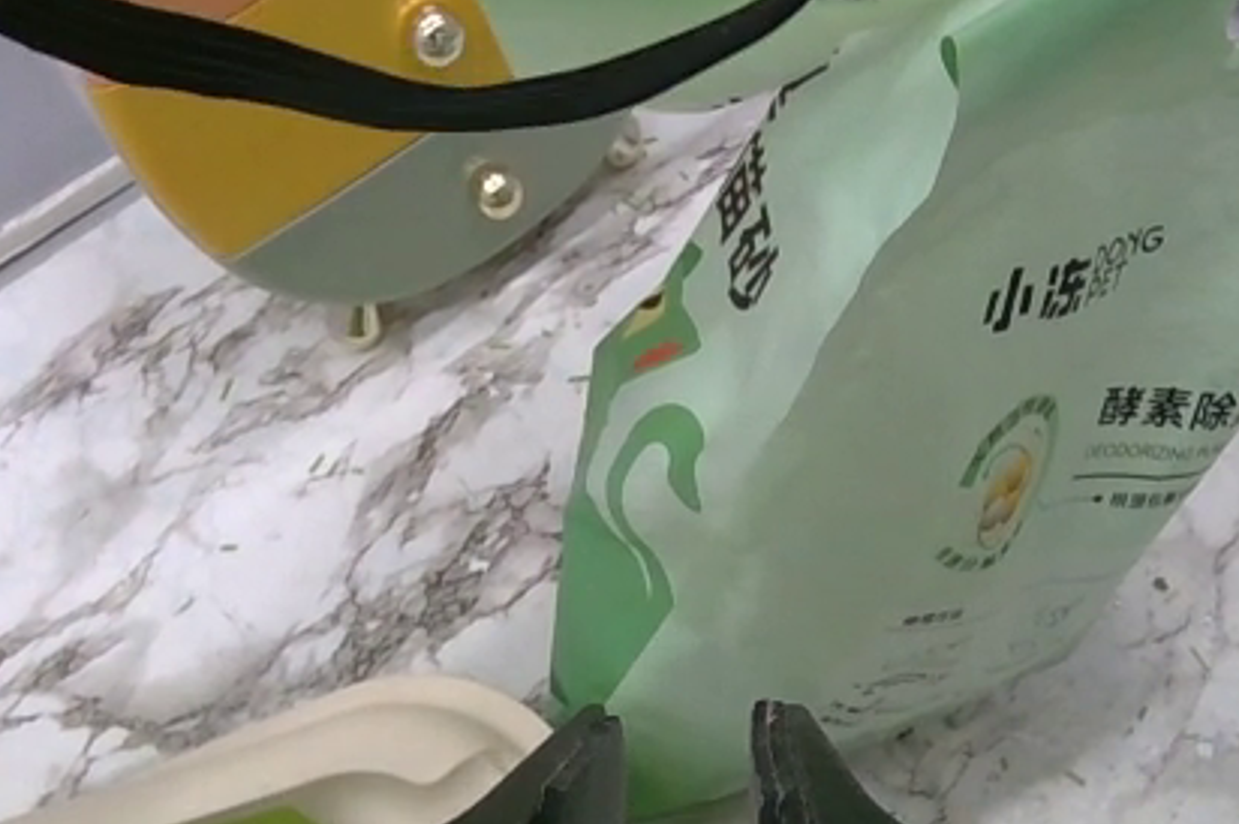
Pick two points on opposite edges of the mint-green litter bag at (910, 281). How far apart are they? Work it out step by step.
True span ~ 15.2 cm
Edges: (743, 156), (1188, 489)
Apparent span = sqrt((1188 - 743)**2 + (489 - 156)**2) = 556 px
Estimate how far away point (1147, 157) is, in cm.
25.4
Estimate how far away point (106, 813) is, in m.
0.33
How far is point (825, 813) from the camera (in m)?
0.10
